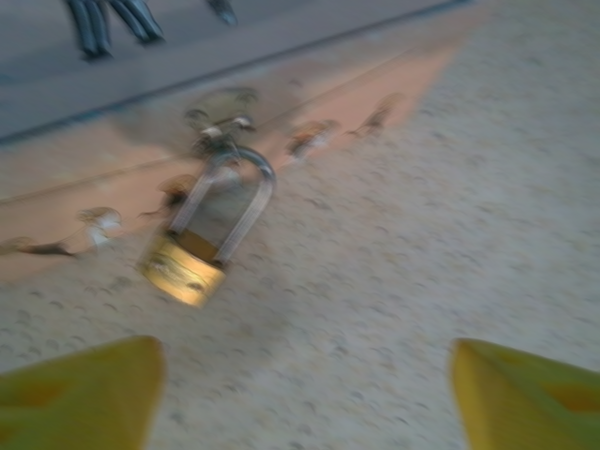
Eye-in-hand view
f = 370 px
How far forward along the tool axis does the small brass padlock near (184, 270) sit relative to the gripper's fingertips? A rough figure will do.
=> about 5 centimetres
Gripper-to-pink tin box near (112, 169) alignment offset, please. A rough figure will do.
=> 6 centimetres to the left; 4 centimetres up
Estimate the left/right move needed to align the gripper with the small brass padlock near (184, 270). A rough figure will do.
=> 5 centimetres to the left
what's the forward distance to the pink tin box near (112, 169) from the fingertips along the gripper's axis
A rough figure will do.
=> about 4 centimetres
